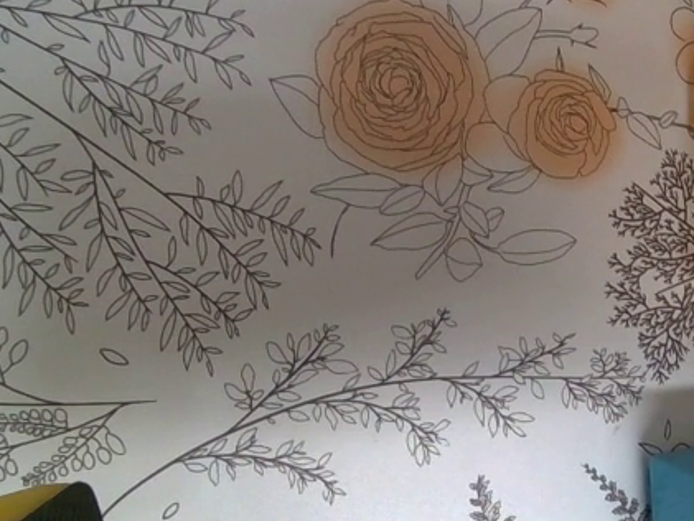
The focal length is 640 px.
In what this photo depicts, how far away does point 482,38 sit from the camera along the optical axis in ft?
0.489

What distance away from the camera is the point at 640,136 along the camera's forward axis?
0.513ft

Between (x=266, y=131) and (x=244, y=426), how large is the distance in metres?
0.063

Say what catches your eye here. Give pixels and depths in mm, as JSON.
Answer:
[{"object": "blue lego", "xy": [681, 520], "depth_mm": 139}]

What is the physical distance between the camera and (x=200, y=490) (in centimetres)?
13.5

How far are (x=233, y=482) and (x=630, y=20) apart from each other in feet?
0.475

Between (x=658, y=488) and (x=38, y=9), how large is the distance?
0.171 meters

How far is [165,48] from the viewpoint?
136mm

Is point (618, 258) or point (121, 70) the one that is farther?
point (618, 258)

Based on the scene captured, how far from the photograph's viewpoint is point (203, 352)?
13.6cm

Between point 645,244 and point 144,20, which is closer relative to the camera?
point 144,20

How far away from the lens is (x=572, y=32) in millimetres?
154

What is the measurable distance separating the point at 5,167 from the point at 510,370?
11.5 cm

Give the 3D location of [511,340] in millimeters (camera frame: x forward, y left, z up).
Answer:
(149, -39, -19)

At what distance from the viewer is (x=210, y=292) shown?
13.7 centimetres

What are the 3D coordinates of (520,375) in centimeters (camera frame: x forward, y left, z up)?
(14.9, -4.1, -2.7)

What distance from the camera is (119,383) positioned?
0.436ft

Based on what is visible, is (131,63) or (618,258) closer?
(131,63)
